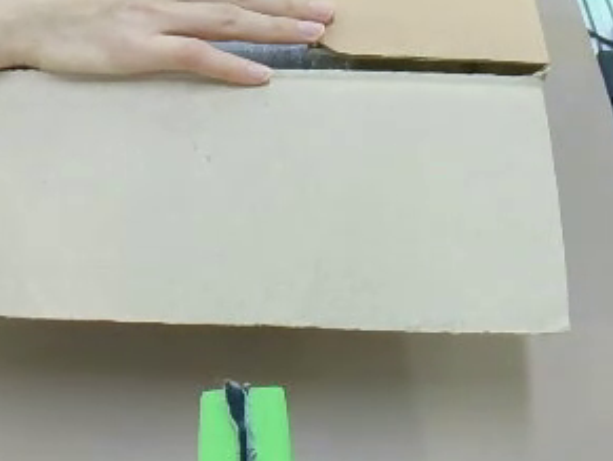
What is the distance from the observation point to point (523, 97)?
1.184ft

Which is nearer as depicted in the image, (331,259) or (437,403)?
(331,259)

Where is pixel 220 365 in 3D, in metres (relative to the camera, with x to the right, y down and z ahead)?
(-0.044, 0.070, 0.392)

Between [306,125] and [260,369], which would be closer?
[306,125]

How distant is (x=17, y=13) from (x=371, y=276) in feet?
0.684

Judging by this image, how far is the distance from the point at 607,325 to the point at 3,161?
336 mm

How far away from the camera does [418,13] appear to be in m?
0.389

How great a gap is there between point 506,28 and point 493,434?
210mm

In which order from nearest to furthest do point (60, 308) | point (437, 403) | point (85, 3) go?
point (60, 308) < point (85, 3) < point (437, 403)

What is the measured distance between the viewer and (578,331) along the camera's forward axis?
0.411 meters

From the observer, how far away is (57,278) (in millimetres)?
318

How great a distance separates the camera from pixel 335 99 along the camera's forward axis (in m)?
0.353

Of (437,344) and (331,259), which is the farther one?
(437,344)

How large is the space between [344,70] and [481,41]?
0.257ft

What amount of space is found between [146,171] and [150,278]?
0.050 m

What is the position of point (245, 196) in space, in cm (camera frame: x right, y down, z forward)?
(-2.7, -1.5, 33.4)

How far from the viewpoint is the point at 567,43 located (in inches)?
20.67

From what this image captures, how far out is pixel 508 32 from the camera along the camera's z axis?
1.265 ft

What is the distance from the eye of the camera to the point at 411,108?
0.353 meters

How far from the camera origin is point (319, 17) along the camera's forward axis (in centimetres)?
38.1

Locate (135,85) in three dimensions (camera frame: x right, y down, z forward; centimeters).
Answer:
(-8.0, -6.9, 35.2)

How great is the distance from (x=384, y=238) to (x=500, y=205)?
0.056 meters

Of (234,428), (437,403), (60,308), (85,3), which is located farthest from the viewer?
(437,403)
